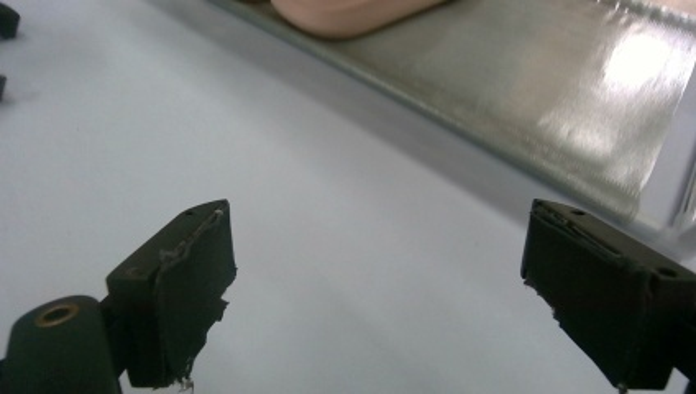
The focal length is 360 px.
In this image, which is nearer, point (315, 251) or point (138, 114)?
point (315, 251)

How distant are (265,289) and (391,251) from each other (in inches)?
2.68

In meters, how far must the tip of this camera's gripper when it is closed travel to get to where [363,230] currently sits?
0.086

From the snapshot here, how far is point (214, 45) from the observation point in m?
0.286

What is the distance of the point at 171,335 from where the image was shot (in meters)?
0.066

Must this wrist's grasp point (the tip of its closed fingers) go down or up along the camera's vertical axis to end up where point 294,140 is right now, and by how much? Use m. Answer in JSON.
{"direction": "up", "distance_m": 0.046}

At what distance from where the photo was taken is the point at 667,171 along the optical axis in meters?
0.226

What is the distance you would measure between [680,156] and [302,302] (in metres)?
0.260

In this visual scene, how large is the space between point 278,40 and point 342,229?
183 mm

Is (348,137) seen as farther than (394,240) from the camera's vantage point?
Yes

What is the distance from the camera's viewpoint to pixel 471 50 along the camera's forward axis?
290mm

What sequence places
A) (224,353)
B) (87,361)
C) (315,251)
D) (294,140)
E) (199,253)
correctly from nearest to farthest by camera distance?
(87,361), (199,253), (224,353), (315,251), (294,140)

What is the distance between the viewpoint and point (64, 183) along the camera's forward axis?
0.209 meters

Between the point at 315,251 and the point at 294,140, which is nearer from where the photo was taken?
the point at 315,251

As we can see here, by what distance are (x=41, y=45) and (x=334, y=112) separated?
0.241 metres

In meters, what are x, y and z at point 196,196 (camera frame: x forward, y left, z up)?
(0.206, 0.087, 0.001)

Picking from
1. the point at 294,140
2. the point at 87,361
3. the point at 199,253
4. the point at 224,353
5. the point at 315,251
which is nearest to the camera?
the point at 87,361

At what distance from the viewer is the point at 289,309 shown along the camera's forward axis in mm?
173

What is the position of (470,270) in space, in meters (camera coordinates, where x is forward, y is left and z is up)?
(0.187, -0.065, -0.038)

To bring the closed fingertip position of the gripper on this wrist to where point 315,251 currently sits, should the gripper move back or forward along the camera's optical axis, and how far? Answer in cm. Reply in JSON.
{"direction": "forward", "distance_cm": 7.7}

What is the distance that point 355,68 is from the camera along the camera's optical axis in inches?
10.47

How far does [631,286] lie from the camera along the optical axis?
0.065m

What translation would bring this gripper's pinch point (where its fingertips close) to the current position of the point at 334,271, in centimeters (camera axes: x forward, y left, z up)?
(7.2, 1.5, -3.0)

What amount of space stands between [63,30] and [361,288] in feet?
1.054

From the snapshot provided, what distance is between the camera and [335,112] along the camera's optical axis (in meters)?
0.248

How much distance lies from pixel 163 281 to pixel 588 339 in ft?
0.284

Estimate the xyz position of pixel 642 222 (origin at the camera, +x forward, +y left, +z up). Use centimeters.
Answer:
(19.9, -16.7, -1.4)
